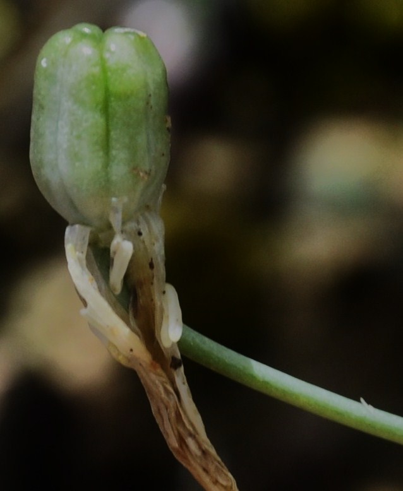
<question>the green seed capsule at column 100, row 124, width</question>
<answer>0.9 centimeters</answer>
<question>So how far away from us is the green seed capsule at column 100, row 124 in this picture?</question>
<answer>5.8 centimeters</answer>
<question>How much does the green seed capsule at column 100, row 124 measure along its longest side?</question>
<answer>1.3 centimeters</answer>
